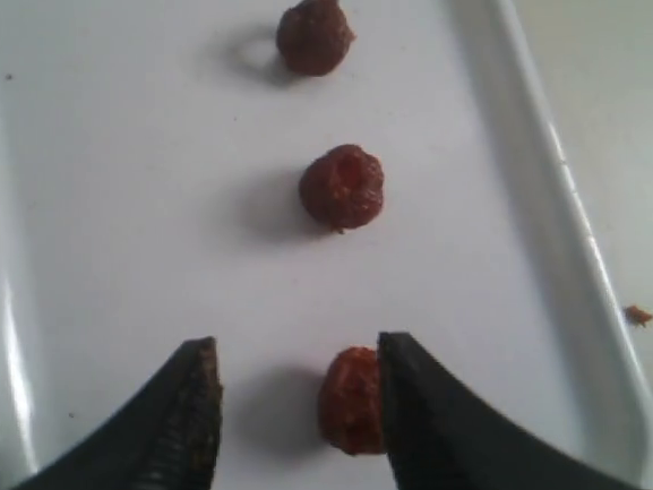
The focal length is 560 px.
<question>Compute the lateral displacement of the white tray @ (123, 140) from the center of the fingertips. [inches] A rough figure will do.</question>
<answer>That's 2in to the left.</answer>
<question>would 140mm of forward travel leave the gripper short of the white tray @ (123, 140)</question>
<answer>no</answer>
